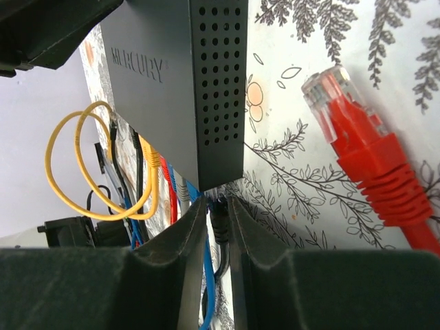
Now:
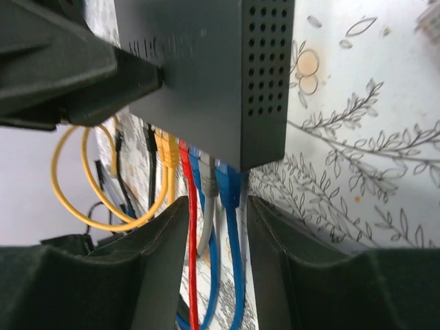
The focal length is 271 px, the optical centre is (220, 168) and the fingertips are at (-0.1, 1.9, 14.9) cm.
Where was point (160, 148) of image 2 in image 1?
[143, 148]
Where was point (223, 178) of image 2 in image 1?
[192, 188]
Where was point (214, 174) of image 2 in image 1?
[186, 183]
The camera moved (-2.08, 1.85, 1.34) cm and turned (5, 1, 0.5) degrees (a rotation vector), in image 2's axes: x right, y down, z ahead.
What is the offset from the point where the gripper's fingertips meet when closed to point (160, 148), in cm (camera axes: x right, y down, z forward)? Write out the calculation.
Match in image 1: (143, 148)
Lens distortion: small
Corrected for the turn = (143, 148) rotated by (-5, -1, -0.5) degrees = (138, 172)
Parallax in y = 172 − 148 = 24 px
Pixels from centre = 172 − 168 = 4 px
Depth = (focal length × move down − pixels from centre × move ahead) ÷ parallax = (271 × 1.85 − 4 × 1.34) ÷ 24 = (501.35 − 5.36) ÷ 24 = 495.99 ÷ 24 = 20.7 cm
Right of the camera = (x − centre x) × depth ÷ focal length = (160 − 220) × 20.7 ÷ 271 = -4.6 cm
Down from the camera = (y − centre y) × depth ÷ focal length = (148 − 168) × 20.7 ÷ 271 = -1.5 cm
Offset = (right, down, depth) − fingertips = (-4.6, -1.5, 20.7) − (-0.1, 1.9, 14.9) = (-4.5, -3.4, 5.8) cm
Would closing now pinch that exact spot? no
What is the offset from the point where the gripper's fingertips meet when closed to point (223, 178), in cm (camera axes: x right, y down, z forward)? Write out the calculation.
Match in image 1: (192, 188)
Lens distortion: small
Corrected for the turn = (192, 188) rotated by (-5, -1, -0.5) degrees = (187, 212)
Parallax in x = 187 − 223 = -36 px
Pixels from centre = 187 − 220 = -33 px
Depth = (focal length × move right − pixels from centre × move ahead) ÷ parallax = (271 × (-2.08) − (-33) × 1.34) ÷ (-36) = (-563.68 − (-44.22)) ÷ (-36) = -519.46 ÷ (-36) = 14.4 cm
Right of the camera = (x − centre x) × depth ÷ focal length = (223 − 220) × 14.4 ÷ 271 = 0.2 cm
Down from the camera = (y − centre y) × depth ÷ focal length = (178 − 168) × 14.4 ÷ 271 = 0.5 cm
Offset = (right, down, depth) − fingertips = (0.2, 0.5, 14.4) − (-0.1, 1.9, 14.9) = (0.3, -1.4, -0.5) cm
Would closing now pinch that exact spot? maybe
